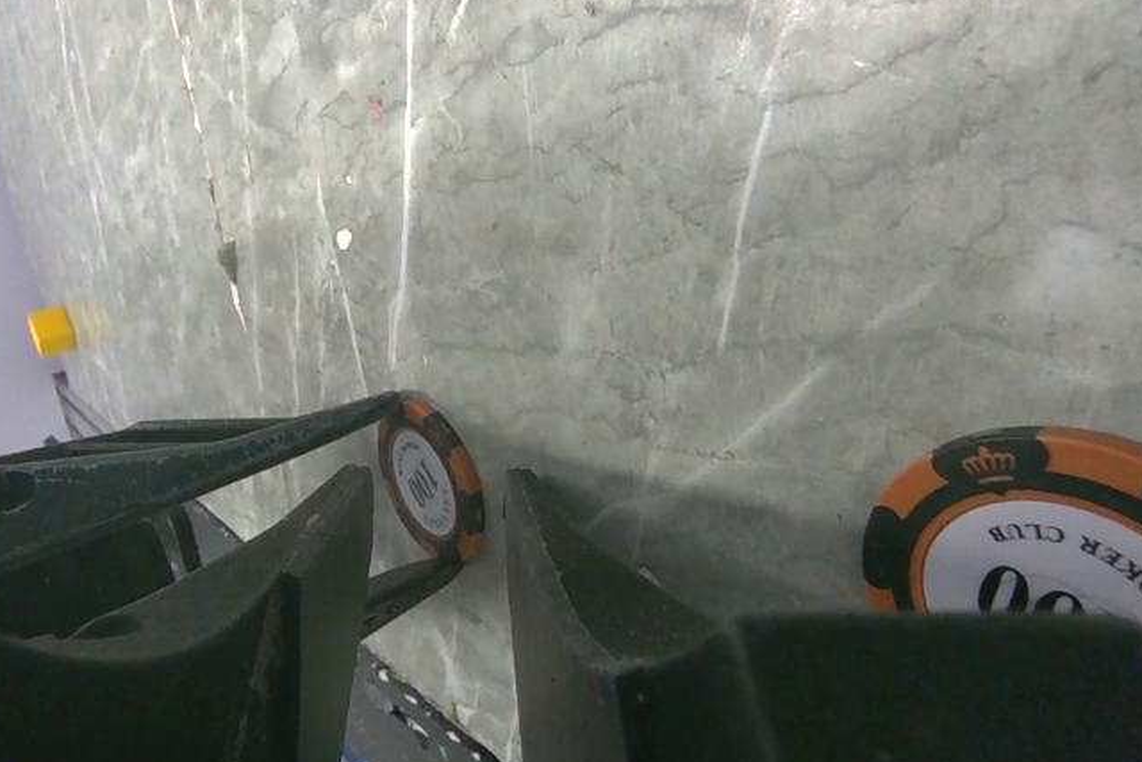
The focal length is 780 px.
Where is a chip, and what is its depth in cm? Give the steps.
Position in the image: (432, 480)
Edges: (400, 409), (465, 560)
Span in the image = √((465 − 400)² + (560 − 409)²) = 164 px
Real span ≈ 3.8 cm
Distance = focal length × real span / span in the image = 780 × 3.8 / 164 = 18.1 cm
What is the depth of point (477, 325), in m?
0.151
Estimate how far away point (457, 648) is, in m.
0.199
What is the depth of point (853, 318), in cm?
8.9
